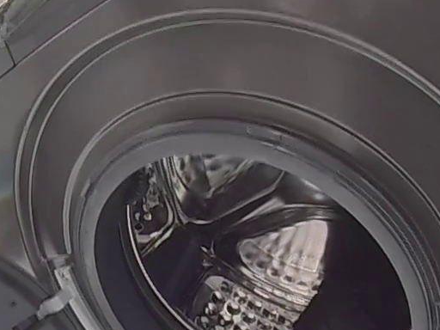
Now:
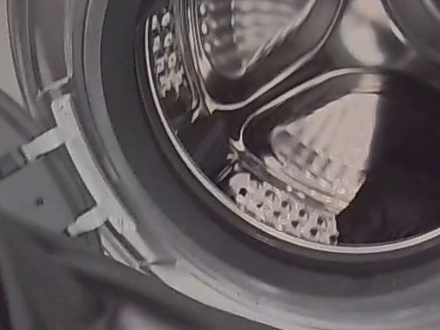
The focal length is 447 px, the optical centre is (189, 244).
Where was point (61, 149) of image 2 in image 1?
[66, 308]
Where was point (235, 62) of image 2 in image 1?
[206, 187]
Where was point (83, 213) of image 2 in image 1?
out of view
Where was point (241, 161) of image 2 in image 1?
[213, 266]
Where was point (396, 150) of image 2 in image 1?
[343, 264]
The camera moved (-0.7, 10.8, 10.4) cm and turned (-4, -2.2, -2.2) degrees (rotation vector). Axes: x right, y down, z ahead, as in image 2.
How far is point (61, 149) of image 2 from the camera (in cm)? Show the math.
Same point in image 1: (66, 308)
Lens distortion: small
Corrected for the turn = (66, 308) rotated by (4, 2.2, 2.2) degrees = (83, 272)
Shift in y = 272 − 149 = 123 px
Pixels from centre = 272 − 244 = 28 px
Depth = (focal length × move down − pixels from centre × move ahead) ÷ shift = (447 × 10.8 − 28 × 10.4) ÷ 123 = (4827.6 − 291.2) ÷ 123 = 4536.4 ÷ 123 = 36.9 cm
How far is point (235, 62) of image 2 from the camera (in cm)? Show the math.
Same point in image 1: (206, 187)
Lens distortion: too large to triangulate
Estimated depth ≈ 56.8 cm
